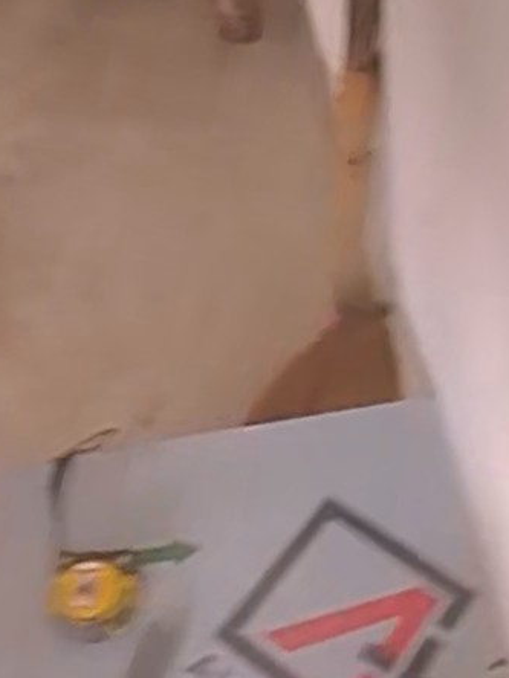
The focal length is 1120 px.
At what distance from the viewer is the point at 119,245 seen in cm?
156.6

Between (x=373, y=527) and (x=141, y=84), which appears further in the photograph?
(x=141, y=84)

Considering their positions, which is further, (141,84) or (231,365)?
(141,84)

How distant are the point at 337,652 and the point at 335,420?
20.2cm

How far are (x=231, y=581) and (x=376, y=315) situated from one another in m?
0.46

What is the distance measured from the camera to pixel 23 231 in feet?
5.22

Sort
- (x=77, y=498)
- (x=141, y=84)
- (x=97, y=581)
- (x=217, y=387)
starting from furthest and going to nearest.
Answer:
1. (x=141, y=84)
2. (x=217, y=387)
3. (x=77, y=498)
4. (x=97, y=581)

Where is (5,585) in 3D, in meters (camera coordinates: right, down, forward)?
(-0.218, 0.215, 1.024)

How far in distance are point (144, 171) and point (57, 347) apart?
276mm

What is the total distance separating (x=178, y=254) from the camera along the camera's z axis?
60.92 inches

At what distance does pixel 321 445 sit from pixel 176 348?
542 mm

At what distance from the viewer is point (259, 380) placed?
1443 millimetres

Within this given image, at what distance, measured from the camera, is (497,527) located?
88.4 cm

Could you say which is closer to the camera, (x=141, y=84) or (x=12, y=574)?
(x=12, y=574)

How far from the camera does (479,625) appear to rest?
2.892 feet

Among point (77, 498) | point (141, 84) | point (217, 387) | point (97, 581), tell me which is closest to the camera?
point (97, 581)

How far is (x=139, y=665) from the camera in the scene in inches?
35.51

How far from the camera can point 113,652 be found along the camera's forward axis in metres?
0.91

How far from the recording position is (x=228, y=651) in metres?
0.90

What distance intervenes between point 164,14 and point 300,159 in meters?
0.32

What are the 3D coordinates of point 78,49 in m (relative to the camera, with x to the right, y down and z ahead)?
(-0.272, -0.448, 1.724)

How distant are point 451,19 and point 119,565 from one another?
1.622ft

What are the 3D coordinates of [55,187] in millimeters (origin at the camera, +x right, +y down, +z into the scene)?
(-282, -217, 1603)
